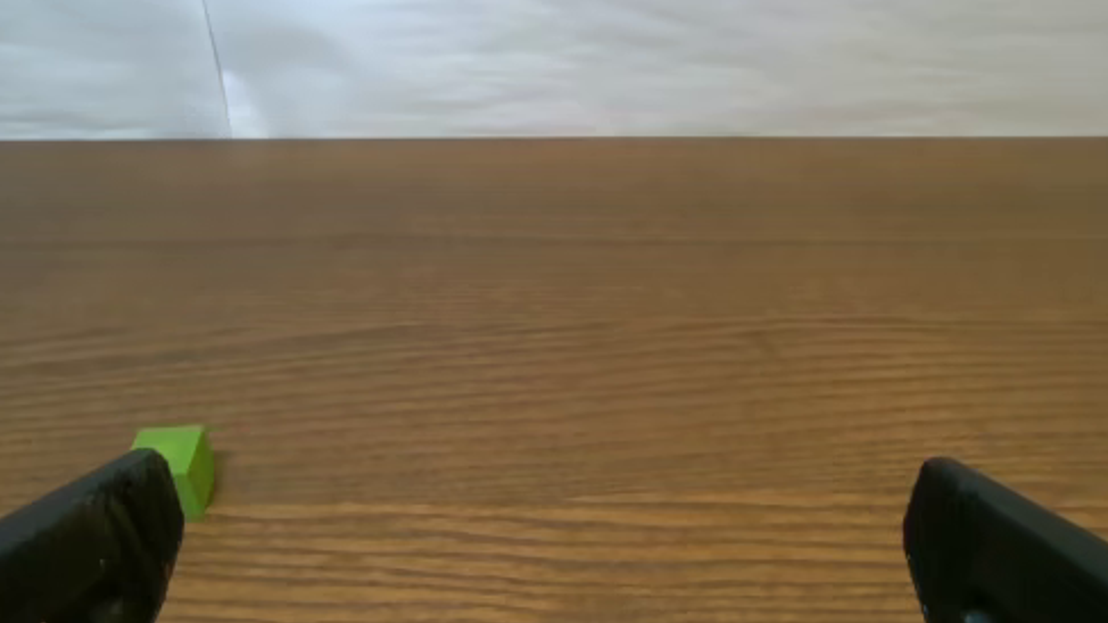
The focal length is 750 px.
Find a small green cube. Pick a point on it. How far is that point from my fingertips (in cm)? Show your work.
Where the fingertips would meet: at (540, 496), depth ≈ 9.9 cm
Small green cube: at (180, 442), depth ≈ 30.2 cm
Forward = object depth - fingertip depth = 30.2 - 9.9 = 20.3 cm
Right of the fingertips ≈ -14.6 cm
Down from the fingertips ≈ 4.1 cm
Straight-line distance = √(forward² + right² + down²) = √(20.3² + (-14.6)² + 4.1²) = 25.3 cm
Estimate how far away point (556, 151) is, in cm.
60.5
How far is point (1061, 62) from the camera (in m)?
0.61
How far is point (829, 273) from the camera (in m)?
0.46
